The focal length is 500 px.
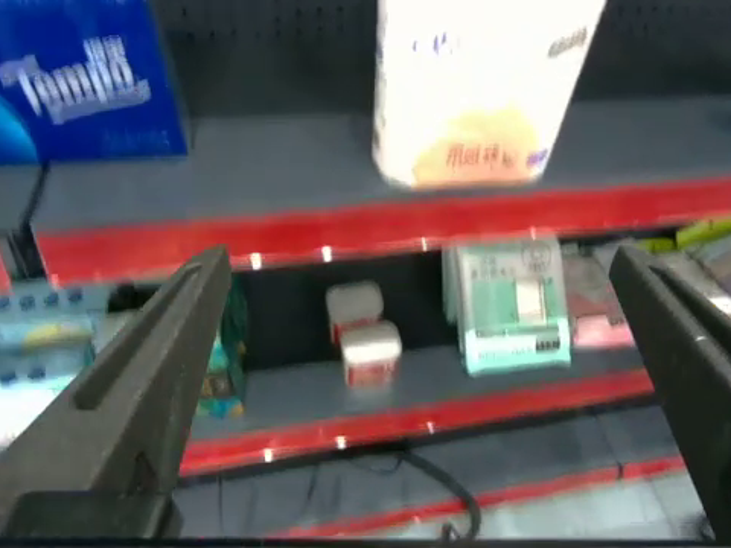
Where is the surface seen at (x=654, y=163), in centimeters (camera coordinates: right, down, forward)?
(27.6, -10.5, 46.4)

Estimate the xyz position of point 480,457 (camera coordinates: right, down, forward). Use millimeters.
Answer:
(248, 392, 1048)

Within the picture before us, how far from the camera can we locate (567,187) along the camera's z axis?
0.433 m

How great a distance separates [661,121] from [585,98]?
0.272 ft

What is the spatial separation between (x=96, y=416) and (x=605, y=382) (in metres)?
0.843

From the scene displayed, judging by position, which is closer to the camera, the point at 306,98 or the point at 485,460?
the point at 306,98

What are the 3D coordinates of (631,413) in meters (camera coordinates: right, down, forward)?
(0.623, 0.326, 1.132)

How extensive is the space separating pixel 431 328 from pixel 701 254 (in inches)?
20.89

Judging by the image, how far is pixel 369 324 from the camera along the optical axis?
2.397 feet

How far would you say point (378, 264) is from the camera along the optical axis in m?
0.872

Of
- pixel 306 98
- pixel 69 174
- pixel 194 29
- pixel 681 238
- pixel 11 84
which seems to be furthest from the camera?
pixel 681 238

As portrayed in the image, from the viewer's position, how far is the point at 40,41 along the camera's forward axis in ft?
1.148

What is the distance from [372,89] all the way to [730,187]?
36.8 centimetres

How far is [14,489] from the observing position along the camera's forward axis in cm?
6.9

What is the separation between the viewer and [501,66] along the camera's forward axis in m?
0.348

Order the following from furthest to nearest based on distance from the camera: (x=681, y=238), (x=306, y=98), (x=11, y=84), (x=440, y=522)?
(x=440, y=522) > (x=681, y=238) > (x=306, y=98) > (x=11, y=84)

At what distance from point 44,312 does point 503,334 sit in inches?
25.38

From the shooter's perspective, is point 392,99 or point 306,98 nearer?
point 392,99

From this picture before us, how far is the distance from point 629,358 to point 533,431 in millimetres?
368

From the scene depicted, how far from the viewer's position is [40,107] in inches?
15.21

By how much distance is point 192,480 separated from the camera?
0.977 meters

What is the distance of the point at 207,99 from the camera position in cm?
50.7

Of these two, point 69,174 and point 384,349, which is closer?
point 69,174
